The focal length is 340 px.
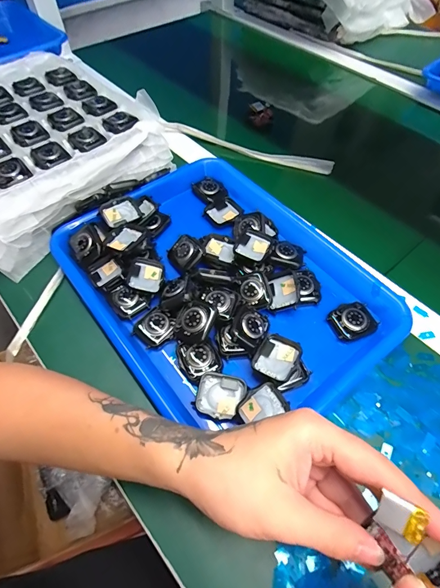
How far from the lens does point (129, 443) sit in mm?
223

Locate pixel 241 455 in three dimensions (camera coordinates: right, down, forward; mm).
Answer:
(12, 93, 195)

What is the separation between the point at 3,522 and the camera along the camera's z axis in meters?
0.766

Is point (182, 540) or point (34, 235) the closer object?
point (182, 540)

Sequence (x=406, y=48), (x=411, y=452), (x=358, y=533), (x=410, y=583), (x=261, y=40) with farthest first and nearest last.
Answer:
(x=261, y=40) → (x=406, y=48) → (x=411, y=452) → (x=358, y=533) → (x=410, y=583)

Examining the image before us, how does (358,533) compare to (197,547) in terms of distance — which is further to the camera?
(197,547)

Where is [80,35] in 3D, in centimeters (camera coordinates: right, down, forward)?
(-48.0, -88.5, 115.4)

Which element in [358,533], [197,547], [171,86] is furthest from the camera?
[171,86]

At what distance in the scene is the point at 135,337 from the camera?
0.335 metres

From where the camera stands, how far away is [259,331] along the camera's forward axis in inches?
12.89

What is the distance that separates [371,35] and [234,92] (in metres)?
0.372

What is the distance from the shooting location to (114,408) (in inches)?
9.52

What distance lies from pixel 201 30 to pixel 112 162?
0.692 metres

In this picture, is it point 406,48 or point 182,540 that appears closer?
point 182,540

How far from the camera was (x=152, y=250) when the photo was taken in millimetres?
384

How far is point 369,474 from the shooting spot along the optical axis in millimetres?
179

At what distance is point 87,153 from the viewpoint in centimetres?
40.5

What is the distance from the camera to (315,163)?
19.25 inches

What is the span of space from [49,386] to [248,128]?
0.986 metres

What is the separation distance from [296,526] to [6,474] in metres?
0.858

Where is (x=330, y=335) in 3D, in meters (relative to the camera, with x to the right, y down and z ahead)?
(0.113, 0.042, 0.343)

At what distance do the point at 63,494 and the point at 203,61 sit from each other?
3.972 feet

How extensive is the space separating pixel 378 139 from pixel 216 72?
6.346 feet
